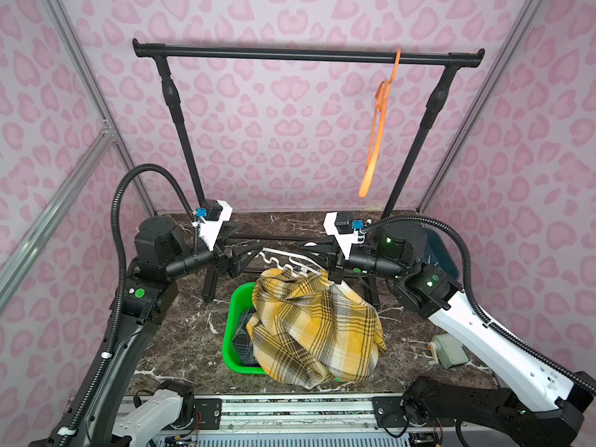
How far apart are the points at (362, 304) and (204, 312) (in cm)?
54.6
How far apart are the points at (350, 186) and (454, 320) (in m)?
0.819
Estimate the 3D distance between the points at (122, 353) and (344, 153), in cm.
95.1
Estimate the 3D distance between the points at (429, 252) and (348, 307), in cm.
63.0
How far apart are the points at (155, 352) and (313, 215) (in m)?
0.786
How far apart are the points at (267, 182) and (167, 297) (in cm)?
78.8
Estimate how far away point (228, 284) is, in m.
1.012
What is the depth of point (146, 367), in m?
0.835
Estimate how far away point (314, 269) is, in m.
0.654
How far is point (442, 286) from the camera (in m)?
0.476
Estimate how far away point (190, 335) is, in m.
0.895
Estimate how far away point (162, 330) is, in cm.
90.7
